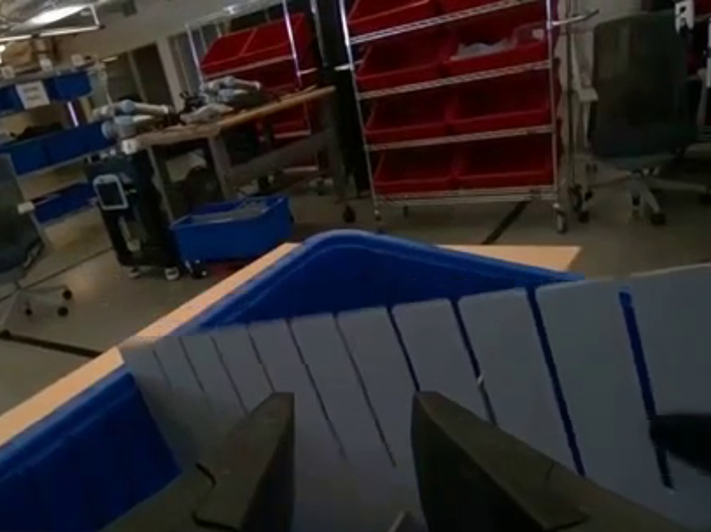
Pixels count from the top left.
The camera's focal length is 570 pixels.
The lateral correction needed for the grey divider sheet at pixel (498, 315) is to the right.
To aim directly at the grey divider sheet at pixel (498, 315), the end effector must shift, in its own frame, down.
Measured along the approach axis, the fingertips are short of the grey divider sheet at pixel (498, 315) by 0.137 meters.
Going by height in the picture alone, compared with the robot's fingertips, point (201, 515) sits lower.
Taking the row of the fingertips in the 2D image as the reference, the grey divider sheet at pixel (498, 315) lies above it.
